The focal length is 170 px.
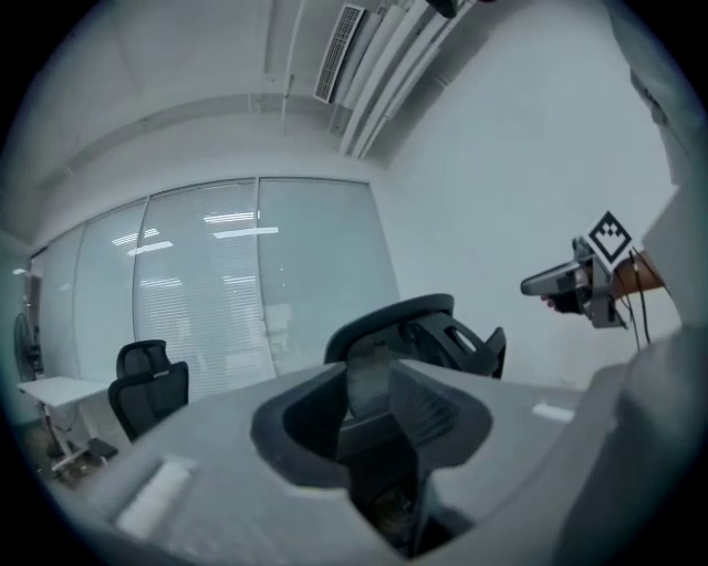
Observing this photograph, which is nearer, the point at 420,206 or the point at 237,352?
the point at 237,352

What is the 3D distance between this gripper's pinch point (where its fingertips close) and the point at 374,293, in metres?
1.211

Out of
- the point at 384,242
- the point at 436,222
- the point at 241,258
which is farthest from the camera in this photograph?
the point at 384,242

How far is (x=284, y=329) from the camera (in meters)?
1.019

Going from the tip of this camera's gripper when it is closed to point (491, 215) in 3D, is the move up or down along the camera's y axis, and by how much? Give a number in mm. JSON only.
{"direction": "up", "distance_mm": 465}

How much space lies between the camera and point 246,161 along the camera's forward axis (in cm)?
108.8

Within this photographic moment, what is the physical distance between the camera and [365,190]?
150.2 cm

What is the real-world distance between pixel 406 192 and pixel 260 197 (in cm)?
128.5

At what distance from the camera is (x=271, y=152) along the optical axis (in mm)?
1191

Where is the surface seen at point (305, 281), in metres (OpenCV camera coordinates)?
(-0.382, -0.008, 1.136)

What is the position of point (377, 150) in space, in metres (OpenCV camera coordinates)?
(0.205, -1.566, 1.677)

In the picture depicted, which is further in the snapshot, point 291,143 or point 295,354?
point 291,143

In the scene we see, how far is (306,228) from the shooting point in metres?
1.211

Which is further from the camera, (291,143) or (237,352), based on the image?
(291,143)

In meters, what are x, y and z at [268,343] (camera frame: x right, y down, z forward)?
(-0.593, 0.392, 0.961)

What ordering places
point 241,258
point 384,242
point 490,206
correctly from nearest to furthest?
1. point 490,206
2. point 241,258
3. point 384,242

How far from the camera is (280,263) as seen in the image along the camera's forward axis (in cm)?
109.0

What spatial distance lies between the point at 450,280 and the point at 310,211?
1220 millimetres

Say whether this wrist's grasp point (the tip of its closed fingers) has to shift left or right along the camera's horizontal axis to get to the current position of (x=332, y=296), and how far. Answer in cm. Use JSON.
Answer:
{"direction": "left", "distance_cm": 20.9}

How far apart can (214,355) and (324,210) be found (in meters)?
1.325

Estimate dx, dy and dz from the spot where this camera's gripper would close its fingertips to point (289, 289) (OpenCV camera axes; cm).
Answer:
(-49.1, -0.8, 97.3)

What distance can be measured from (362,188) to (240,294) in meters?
1.383

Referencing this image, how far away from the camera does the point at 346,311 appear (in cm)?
120.4

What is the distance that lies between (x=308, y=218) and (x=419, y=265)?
1.034 m

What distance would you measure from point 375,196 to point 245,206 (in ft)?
3.759

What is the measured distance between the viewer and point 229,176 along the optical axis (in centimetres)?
101.2

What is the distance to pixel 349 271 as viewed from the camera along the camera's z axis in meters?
1.272
